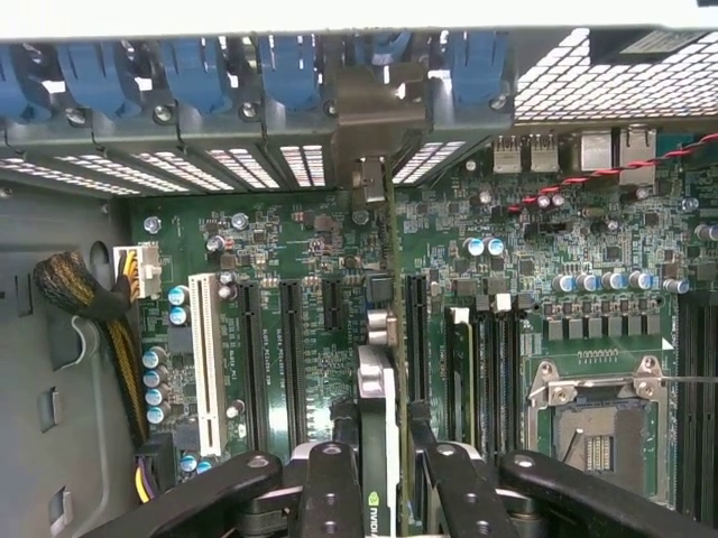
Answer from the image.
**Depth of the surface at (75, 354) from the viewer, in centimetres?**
Approximately 17.0 centimetres.

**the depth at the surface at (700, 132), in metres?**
Approximately 0.207 metres.

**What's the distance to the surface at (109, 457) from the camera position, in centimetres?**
Approximately 19.4 centimetres.

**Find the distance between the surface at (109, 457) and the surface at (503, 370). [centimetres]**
Approximately 18.9 centimetres.

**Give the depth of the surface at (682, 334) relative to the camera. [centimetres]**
Approximately 22.9 centimetres.

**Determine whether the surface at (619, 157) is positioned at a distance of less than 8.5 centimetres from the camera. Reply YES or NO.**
NO.

